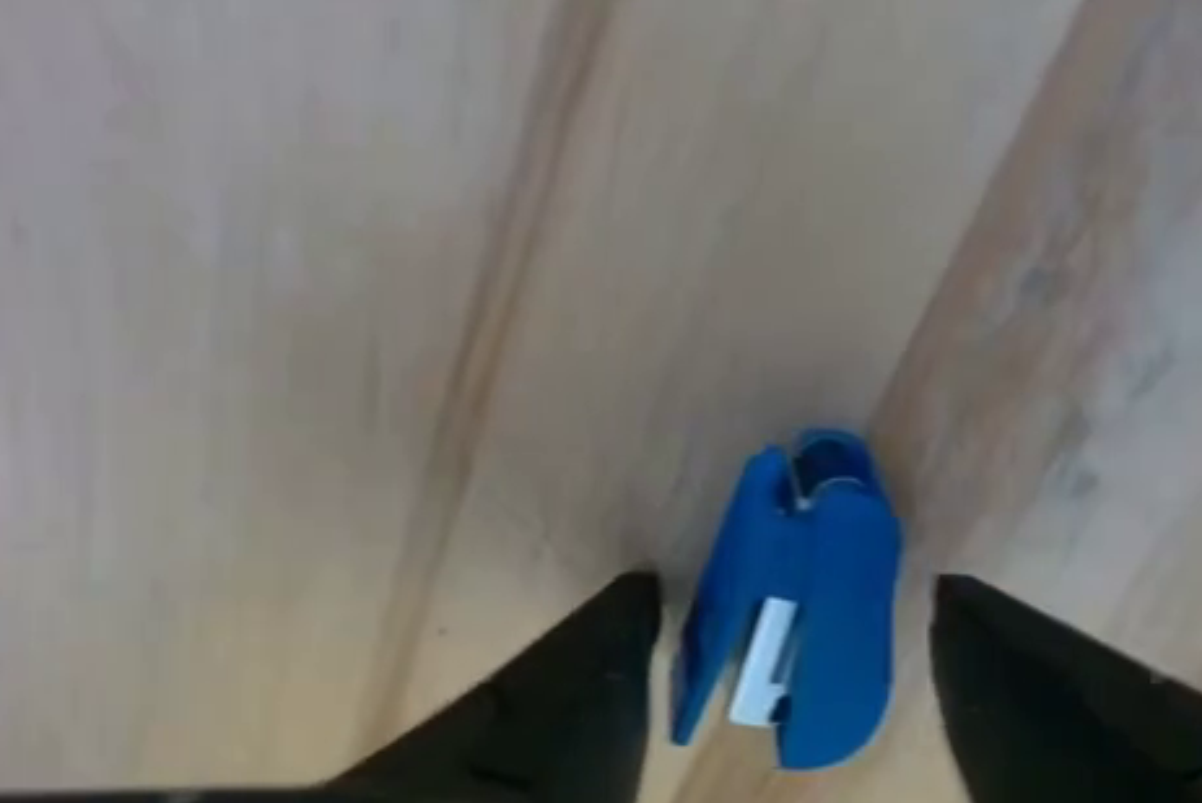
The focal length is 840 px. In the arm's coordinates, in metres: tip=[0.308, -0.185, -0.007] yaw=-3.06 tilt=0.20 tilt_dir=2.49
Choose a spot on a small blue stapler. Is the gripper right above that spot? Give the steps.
Small blue stapler: at (806, 557)
Where the gripper would land: (782, 600)
Error right in the image ≈ -0.001 m
Error up in the image ≈ 0.015 m
Image right, in the arm's axes = (cos(yaw), sin(yaw)) = (cos(-3.06), sin(-3.06)) = (-0.997, -0.082)
Image up, in the arm's axes = (-sin(yaw), cos(yaw)) = (0.082, -0.997)
Move = error right · image right + error up · image up = -0.001 · (-0.997, -0.082) + 0.015 · (0.082, -0.997) = (0.002, -0.015) m
Goal = tip + move = (0.308, -0.185) + (0.002, -0.015) = (0.310, -0.200) m
Length of the move = √(0.002² + (-0.015)²) = 0.015 m
Lined up (within 0.02 m)? 0.015 < 0.02, so yes
